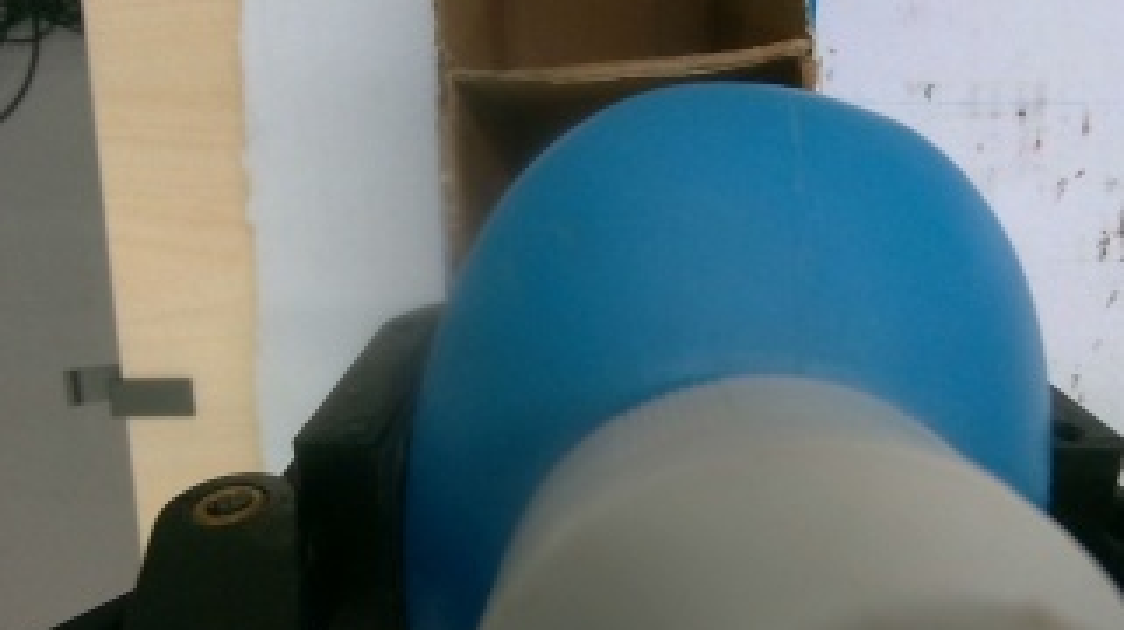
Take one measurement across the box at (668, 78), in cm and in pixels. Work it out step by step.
True span ≈ 9.7 cm
Edges: (442, 78), (810, 78)
Span in the image = 810 − 442 = 368 px
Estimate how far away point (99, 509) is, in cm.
113.3
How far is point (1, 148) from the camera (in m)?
1.050
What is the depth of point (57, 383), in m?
1.104
